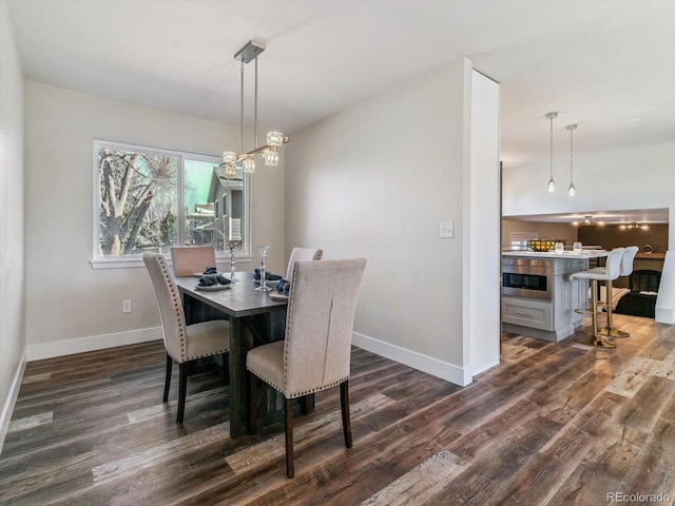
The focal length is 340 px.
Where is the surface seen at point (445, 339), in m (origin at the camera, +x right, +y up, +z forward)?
(0.88, -0.71, 2.79)

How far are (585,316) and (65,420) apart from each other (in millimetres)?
5812

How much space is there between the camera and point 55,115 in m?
3.23

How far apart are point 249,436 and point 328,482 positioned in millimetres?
580

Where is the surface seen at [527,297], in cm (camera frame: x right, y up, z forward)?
(225, -53, 405)

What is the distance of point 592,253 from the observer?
4289 millimetres

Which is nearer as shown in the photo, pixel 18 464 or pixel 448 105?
pixel 18 464

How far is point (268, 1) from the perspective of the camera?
2.03 metres

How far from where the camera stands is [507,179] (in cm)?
648

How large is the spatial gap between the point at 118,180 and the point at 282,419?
3.05 metres

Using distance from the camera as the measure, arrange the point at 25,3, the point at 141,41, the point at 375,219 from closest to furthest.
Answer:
1. the point at 25,3
2. the point at 141,41
3. the point at 375,219

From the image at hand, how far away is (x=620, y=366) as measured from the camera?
3082 millimetres

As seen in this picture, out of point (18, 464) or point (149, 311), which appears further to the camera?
point (149, 311)

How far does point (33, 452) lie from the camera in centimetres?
182

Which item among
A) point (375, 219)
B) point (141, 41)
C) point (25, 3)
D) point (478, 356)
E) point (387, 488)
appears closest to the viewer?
point (387, 488)

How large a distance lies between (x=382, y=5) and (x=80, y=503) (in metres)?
2.95

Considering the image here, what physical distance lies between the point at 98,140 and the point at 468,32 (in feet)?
11.5

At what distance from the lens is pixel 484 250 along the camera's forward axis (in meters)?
2.94

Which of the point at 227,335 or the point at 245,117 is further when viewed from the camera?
the point at 245,117

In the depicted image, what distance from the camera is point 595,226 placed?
7949 mm

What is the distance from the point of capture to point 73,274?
3.35 metres

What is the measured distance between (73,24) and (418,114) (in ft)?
8.37

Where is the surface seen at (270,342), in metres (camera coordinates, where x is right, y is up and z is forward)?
(-0.42, -0.57, 2.17)
